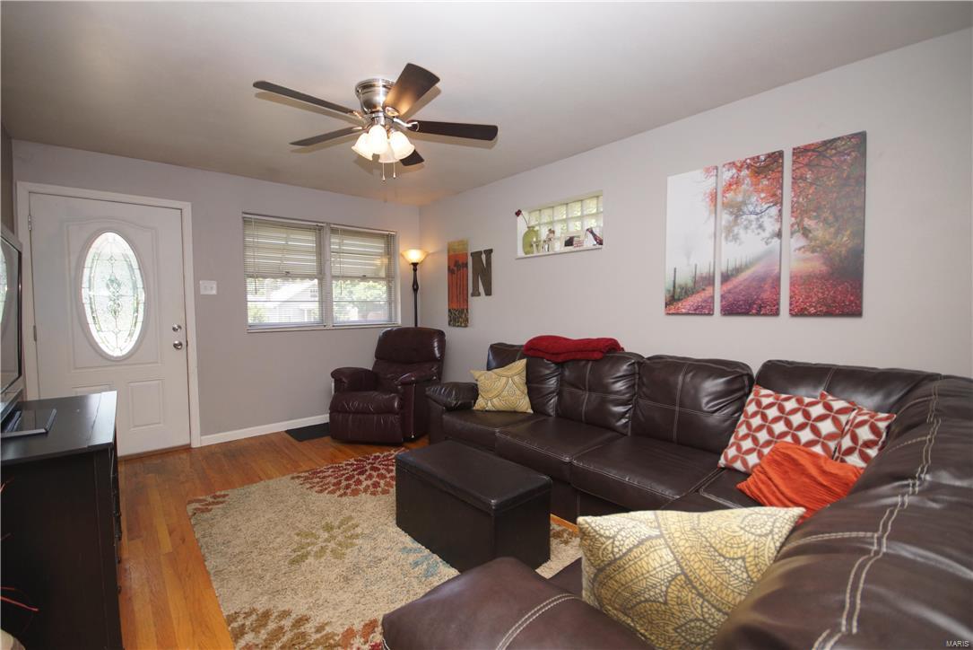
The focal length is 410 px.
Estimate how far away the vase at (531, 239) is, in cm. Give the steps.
Edge pixels: (530, 227), (530, 255)
Physical span ≈ 26.0 cm
Span in pixels = 255 − 227 = 28 px
Depth = focal length × physical span ÷ span in pixels = 410 × 26.0 ÷ 28 = 380.7 cm
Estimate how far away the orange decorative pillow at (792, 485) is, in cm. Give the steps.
Edge pixels: (737, 487), (863, 469)
Physical span ≈ 48.4 cm
Span in pixels = √((863 − 737)² + (487 − 469)²) = 127 px
Depth = focal length × physical span ÷ span in pixels = 410 × 48.4 ÷ 127 = 156.3 cm
